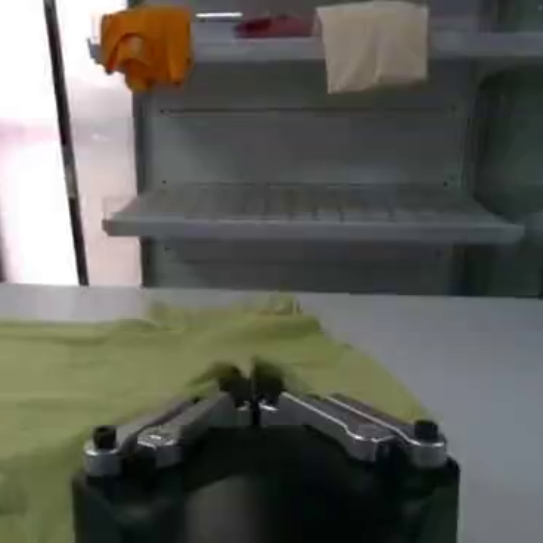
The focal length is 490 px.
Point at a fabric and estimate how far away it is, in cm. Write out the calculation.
Position in the image: (374, 33)
Edges: (325, 50), (427, 37)
Size in the image = sqrt((427 - 325)^2 + (50 - 37)^2) = 103 px
Actual size ≈ 18.9 cm
Distance = focal length * actual size / size in the image = 490 * 18.9 / 103 = 89.9 cm
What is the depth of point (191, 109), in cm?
134.8
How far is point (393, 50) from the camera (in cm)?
91.3
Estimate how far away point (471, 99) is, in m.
1.25
